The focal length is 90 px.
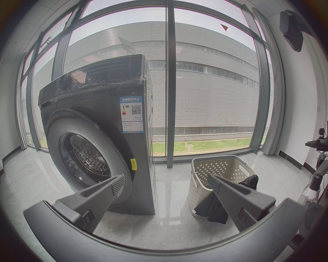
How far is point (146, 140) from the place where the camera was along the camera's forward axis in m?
0.275

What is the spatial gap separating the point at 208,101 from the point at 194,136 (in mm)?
435

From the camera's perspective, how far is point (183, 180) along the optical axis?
76.9 cm

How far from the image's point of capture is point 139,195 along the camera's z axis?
36.0cm

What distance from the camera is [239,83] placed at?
83.0 cm

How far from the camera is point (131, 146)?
0.903 ft

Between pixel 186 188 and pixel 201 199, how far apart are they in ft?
1.191

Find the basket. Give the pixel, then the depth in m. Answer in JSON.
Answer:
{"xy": [221, 168], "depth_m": 0.562}

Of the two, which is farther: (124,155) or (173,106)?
(173,106)

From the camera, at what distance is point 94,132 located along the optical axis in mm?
212

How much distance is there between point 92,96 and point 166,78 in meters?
0.712

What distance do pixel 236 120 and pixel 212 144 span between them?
1.556 ft

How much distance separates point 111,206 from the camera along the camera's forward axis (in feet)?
1.298

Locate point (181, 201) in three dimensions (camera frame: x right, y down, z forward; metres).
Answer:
(0.131, 0.536, 0.565)

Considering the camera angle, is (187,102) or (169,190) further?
(187,102)

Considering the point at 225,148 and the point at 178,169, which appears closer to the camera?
the point at 178,169

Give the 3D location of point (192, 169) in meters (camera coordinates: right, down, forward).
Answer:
(0.162, 0.221, 0.465)

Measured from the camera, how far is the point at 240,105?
0.925 m
